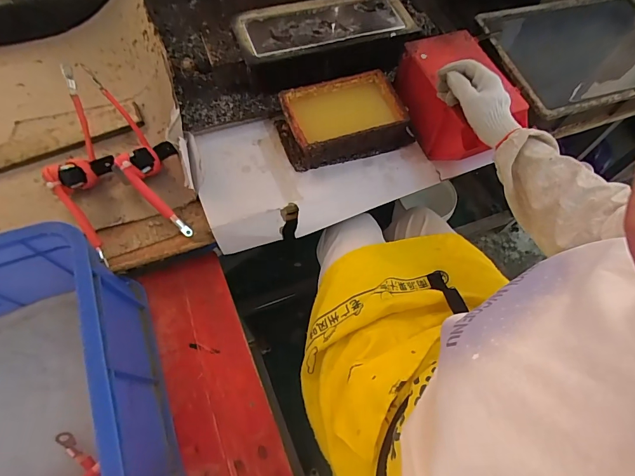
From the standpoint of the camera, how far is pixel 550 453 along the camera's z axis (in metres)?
0.15

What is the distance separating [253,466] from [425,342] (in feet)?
0.99

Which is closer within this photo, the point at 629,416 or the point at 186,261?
the point at 629,416

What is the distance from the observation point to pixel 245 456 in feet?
1.77

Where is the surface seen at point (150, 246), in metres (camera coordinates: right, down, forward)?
(-0.266, 0.014, 0.625)

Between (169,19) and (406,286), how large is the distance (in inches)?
29.76

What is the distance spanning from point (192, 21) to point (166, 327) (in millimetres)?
683

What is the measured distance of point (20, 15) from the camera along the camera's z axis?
2.610ft

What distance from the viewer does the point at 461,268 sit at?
0.61m

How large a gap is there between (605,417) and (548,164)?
40.4cm

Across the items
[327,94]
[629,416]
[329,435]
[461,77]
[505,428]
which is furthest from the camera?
[327,94]

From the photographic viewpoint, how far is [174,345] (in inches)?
23.71

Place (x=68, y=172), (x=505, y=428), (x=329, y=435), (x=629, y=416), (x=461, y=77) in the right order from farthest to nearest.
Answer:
1. (x=68, y=172)
2. (x=461, y=77)
3. (x=329, y=435)
4. (x=505, y=428)
5. (x=629, y=416)

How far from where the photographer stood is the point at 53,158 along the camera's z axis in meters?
0.69

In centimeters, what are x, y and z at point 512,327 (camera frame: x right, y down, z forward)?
(12.7, 5.8, 23.2)

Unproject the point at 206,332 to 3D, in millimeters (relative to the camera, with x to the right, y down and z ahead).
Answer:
(-175, 151, 609)

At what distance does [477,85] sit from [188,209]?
491 mm

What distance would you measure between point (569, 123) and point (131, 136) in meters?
0.86

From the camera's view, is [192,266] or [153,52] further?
[153,52]

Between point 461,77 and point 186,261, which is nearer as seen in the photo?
point 461,77

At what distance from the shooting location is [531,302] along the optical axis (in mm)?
246

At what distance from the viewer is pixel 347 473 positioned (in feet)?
1.40

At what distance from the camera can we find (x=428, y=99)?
0.61m
